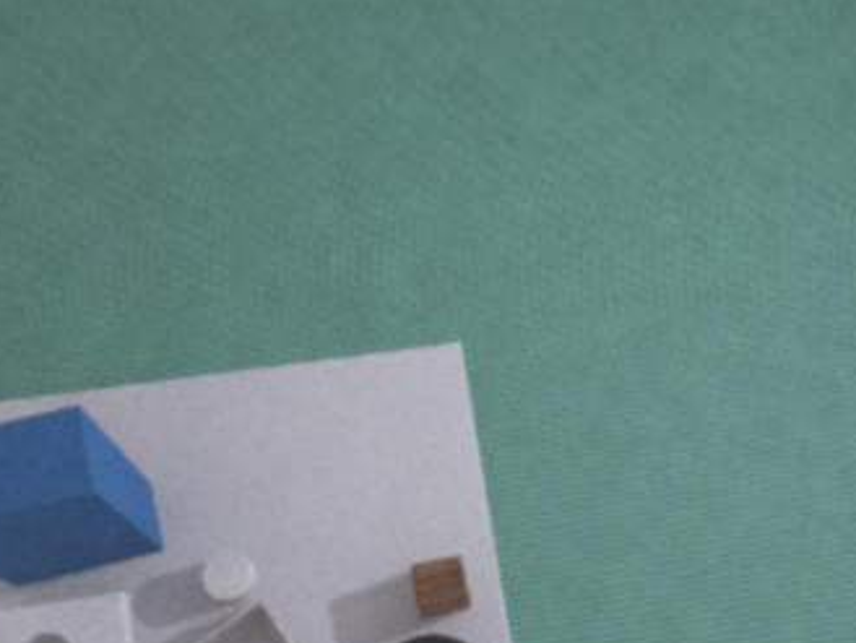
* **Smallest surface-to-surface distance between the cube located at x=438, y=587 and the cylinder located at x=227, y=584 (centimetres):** 12.7 centimetres
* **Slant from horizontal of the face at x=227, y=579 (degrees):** 1 degree
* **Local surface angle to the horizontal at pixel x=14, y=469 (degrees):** 0 degrees
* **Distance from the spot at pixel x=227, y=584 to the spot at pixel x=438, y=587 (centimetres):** 16.6 centimetres
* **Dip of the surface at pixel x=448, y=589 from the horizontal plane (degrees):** 0 degrees
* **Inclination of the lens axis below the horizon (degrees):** 69 degrees
